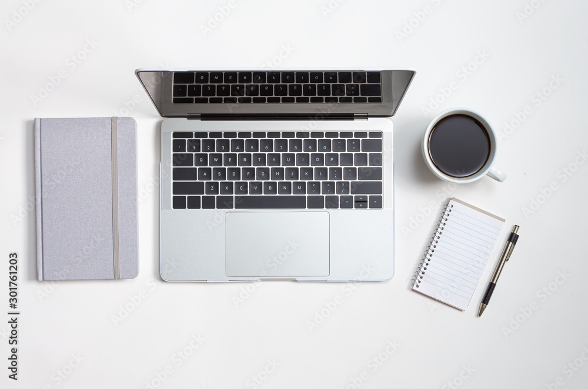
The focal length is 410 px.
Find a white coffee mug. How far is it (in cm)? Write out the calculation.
Position in the image: (486, 166)
Edge pixels: (428, 124), (505, 178)
Span in pixels = √((505 - 428)² + (178 - 124)²) = 94 px
Physical span ≈ 11.5 cm
Distance = focal length × physical span / span in pixels = 410 × 11.5 / 94 = 50.2 cm
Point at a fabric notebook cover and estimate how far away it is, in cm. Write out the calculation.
Position in the image: (86, 198)
Edge pixels: (84, 118), (89, 278)
Span in pixels = √((89 - 84)² + (278 - 118)²) = 160 px
Physical span ≈ 21.1 cm
Distance = focal length × physical span / span in pixels = 410 × 21.1 / 160 = 54.1 cm
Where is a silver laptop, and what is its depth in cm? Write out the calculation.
Position in the image: (276, 172)
Edge pixels: (161, 170), (391, 174)
Span in pixels = √((391 - 161)² + (174 - 170)²) = 230 px
Physical span ≈ 29.8 cm
Distance = focal length × physical span / span in pixels = 410 × 29.8 / 230 = 53.1 cm
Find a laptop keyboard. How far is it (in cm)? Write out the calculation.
Position in the image: (277, 170)
Edge pixels: (173, 170), (381, 170)
Span in pixels = 381 - 173 = 208 px
Physical span ≈ 26.9 cm
Distance = focal length × physical span / span in pixels = 410 × 26.9 / 208 = 53.0 cm
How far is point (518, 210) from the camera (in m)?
0.558
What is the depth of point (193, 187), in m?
0.528
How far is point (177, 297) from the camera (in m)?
0.546
